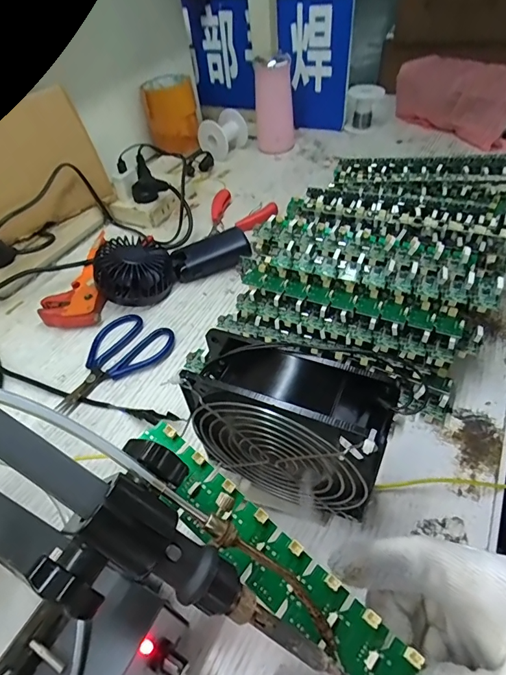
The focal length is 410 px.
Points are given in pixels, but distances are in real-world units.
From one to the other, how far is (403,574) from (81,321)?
0.382 metres

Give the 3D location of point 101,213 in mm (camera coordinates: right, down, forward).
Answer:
(-214, -176, 578)

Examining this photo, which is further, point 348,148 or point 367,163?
point 348,148

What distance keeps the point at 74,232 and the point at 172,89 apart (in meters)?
0.275

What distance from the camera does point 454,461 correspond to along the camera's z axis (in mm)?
313

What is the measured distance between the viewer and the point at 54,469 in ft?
0.500

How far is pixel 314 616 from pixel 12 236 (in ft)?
1.734

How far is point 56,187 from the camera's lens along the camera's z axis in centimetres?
52.2

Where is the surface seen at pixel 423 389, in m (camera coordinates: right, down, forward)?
(0.140, 0.043, 0.337)

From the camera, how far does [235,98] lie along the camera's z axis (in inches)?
30.42

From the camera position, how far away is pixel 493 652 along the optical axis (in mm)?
177

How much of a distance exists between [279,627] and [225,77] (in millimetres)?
839

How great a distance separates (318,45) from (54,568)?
757 millimetres

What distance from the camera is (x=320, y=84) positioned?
68.7 cm

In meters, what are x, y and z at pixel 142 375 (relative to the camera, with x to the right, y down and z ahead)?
(-0.108, 0.037, 0.398)

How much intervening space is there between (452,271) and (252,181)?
389mm

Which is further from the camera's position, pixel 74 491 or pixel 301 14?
pixel 301 14

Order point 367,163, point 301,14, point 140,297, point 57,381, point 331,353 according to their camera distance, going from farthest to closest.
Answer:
point 301,14
point 367,163
point 140,297
point 57,381
point 331,353

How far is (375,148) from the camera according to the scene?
0.671 m

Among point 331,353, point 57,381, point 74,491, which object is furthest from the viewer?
point 57,381

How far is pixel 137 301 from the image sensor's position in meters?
0.452

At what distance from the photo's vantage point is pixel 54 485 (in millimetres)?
150

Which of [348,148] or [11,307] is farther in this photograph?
[348,148]
